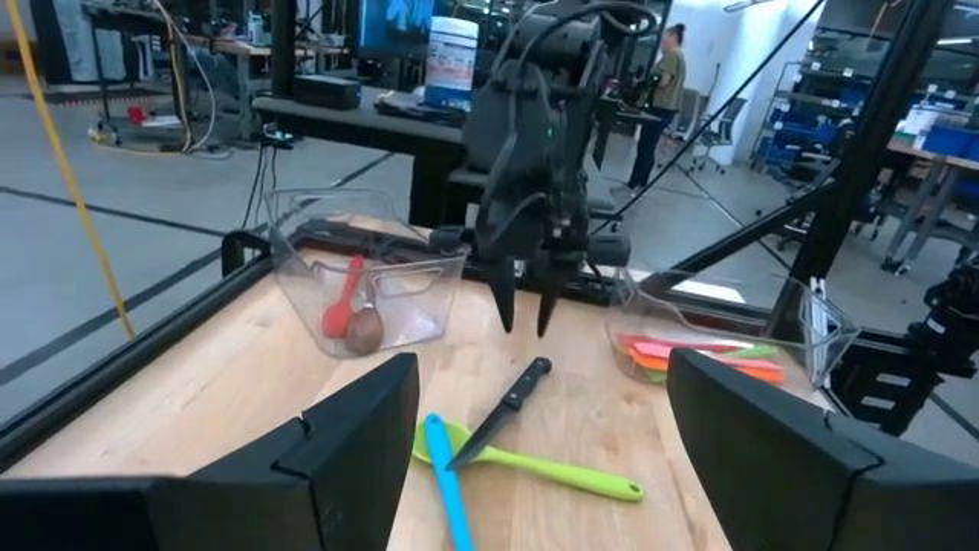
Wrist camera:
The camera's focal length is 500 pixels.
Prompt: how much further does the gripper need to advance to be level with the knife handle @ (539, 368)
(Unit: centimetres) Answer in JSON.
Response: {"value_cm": 37.4}

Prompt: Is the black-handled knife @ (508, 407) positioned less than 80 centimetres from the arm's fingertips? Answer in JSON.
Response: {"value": true}

